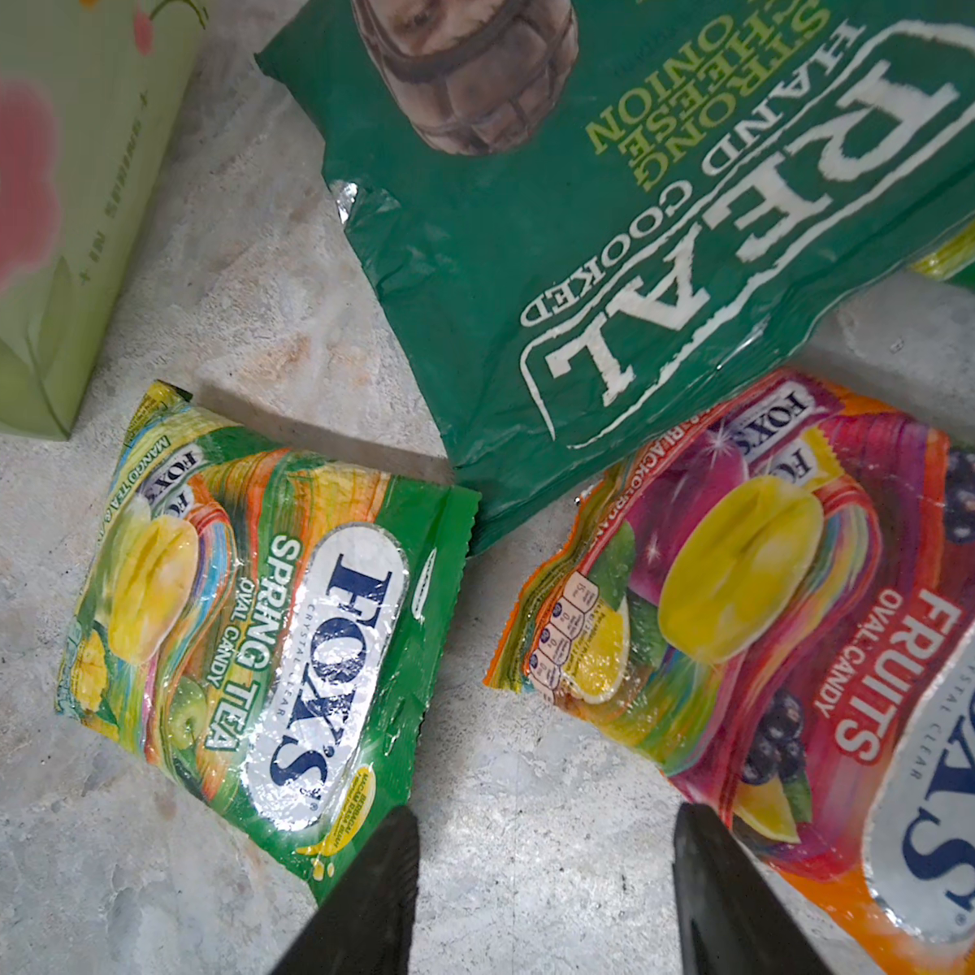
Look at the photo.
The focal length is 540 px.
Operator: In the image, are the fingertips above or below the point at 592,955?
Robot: above
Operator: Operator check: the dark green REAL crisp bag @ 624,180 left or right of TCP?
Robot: right
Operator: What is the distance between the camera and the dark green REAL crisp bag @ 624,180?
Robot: approx. 19.1 centimeters
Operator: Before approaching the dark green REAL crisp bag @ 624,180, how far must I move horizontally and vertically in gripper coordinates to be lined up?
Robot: right: 3.1 centimeters, then up: 10.2 centimeters
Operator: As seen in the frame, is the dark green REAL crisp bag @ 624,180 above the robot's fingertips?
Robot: yes
